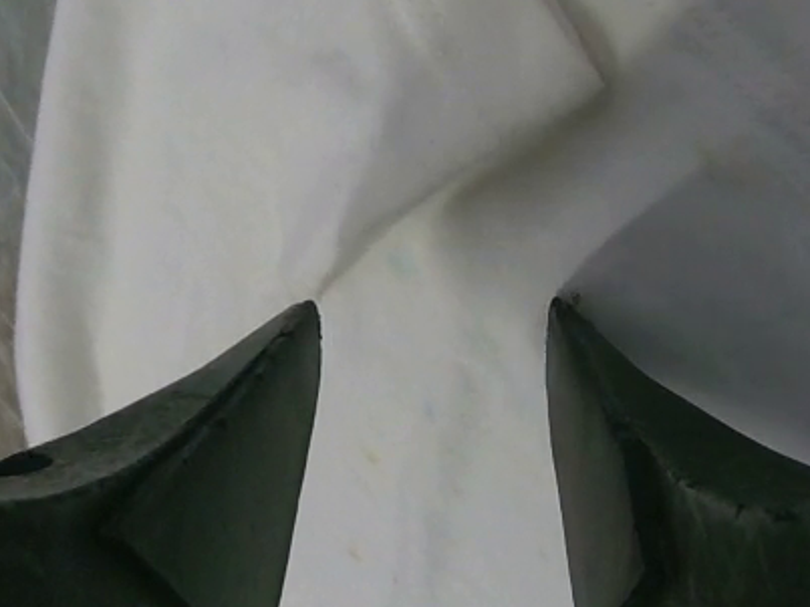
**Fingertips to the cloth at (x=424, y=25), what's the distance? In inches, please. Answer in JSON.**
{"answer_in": 2.2}

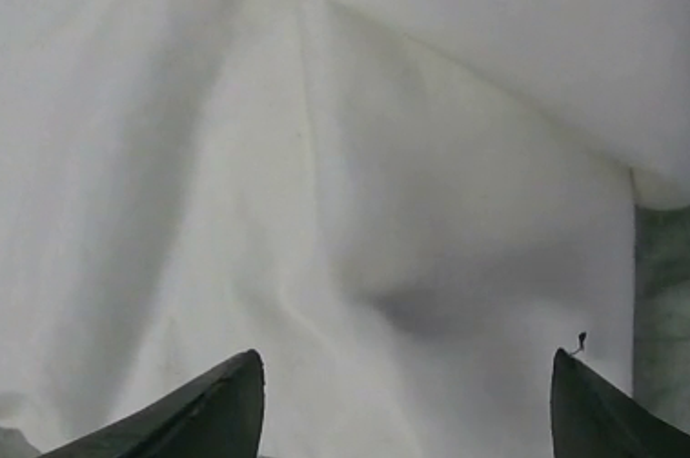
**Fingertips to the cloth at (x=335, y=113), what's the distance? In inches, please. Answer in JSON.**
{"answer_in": 2.2}

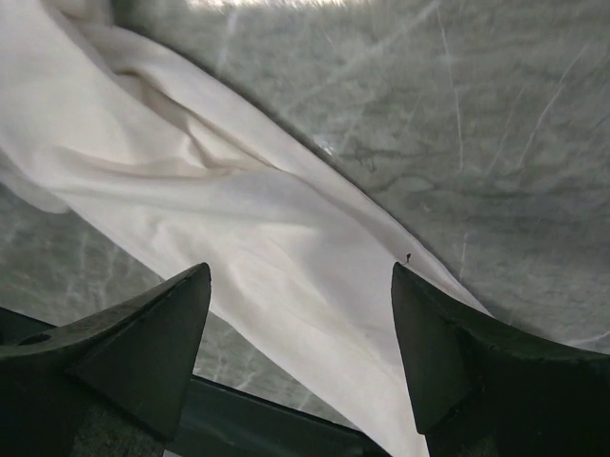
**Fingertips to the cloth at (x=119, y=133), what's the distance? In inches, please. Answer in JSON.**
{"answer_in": 4.9}

